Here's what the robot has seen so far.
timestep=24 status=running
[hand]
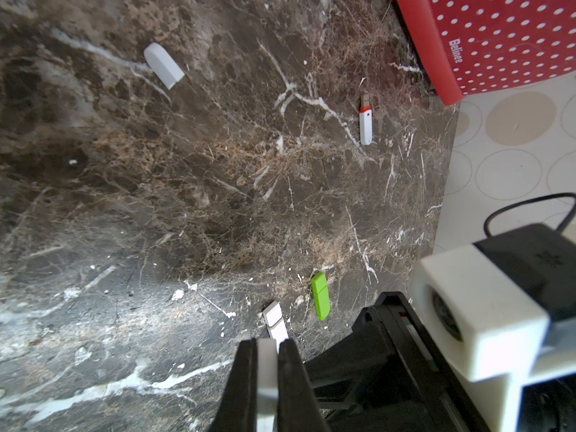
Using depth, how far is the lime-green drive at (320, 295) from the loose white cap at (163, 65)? 10 in.
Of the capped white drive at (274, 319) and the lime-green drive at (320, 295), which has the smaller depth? The capped white drive.
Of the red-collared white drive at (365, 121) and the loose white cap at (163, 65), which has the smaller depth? The loose white cap.
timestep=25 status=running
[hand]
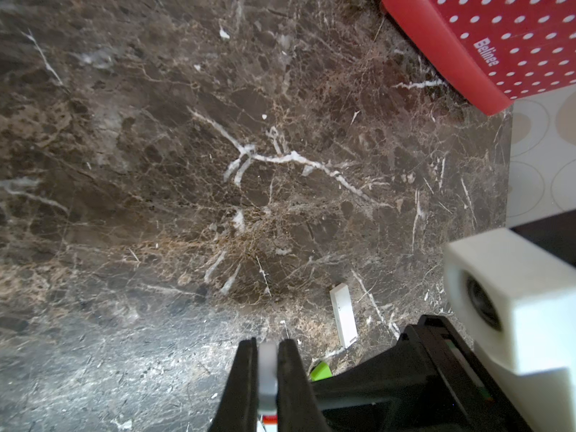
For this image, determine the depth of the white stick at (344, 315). 9 in.
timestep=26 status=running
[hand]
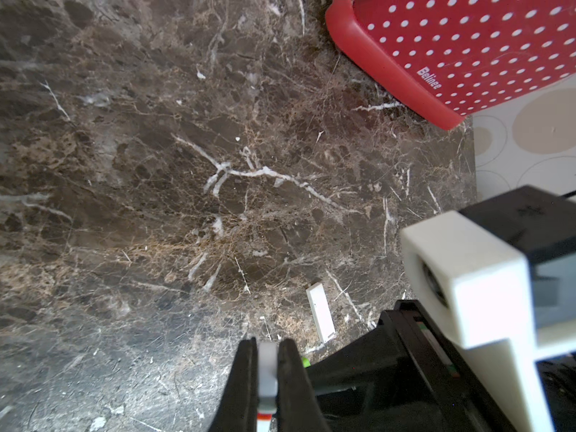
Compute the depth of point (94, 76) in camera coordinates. 6 in.
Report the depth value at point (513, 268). 3 in.
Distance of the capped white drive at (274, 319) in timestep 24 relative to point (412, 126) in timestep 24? 14 in.
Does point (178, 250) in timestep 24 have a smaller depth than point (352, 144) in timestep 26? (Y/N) Y.
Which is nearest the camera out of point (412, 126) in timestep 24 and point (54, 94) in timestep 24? Point (54, 94) in timestep 24.
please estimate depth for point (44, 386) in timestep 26 5 in.
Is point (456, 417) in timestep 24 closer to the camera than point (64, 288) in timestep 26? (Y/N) Y.
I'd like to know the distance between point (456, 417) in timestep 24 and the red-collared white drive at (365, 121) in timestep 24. 11 in.
